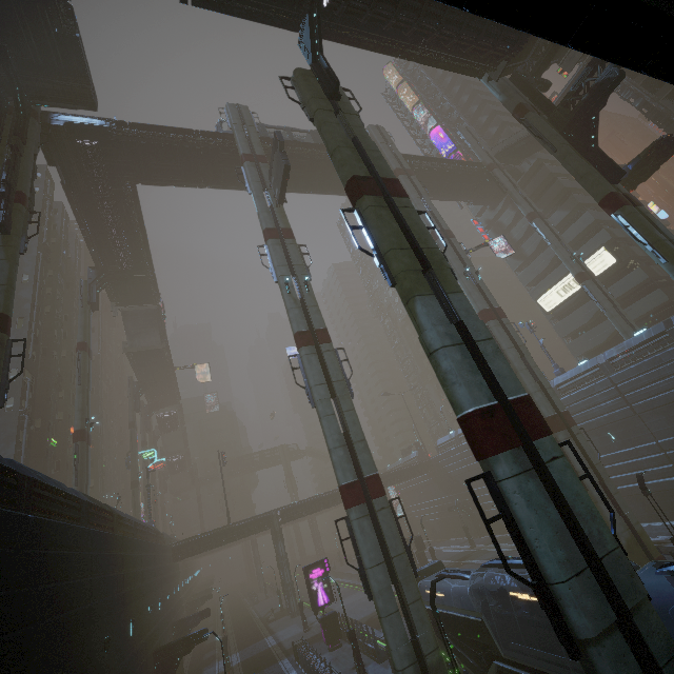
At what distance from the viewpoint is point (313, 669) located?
21.9 m

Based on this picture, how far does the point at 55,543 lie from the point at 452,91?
7299 cm

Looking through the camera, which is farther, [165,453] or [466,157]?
[165,453]

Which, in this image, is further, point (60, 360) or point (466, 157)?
point (466, 157)

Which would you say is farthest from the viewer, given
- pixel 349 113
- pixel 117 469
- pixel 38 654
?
pixel 117 469

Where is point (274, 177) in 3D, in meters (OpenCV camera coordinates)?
(-4.72, -12.01, 25.38)

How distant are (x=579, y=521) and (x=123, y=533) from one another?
1021 inches

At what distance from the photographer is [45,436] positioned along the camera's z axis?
35.4 meters

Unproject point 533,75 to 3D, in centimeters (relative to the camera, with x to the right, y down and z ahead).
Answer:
(1410, -1878, 2419)

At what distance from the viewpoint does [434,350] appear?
9.13 meters

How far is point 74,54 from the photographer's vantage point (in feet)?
75.6

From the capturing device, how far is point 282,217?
2572 centimetres

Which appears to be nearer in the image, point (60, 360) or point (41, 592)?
point (41, 592)

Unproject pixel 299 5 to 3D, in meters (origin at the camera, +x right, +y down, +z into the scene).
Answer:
(-1.71, -15.13, 15.39)

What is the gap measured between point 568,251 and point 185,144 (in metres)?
39.7

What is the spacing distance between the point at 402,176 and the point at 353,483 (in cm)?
2998

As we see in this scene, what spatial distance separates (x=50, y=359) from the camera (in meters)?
39.3

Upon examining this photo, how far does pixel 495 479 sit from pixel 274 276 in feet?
60.7

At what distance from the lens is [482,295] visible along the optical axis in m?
27.8

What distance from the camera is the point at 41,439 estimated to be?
3506 centimetres

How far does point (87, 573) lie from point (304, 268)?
63.2 ft

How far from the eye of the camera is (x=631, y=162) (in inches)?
938

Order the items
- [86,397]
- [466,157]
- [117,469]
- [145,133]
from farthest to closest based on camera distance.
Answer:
[117,469]
[466,157]
[86,397]
[145,133]
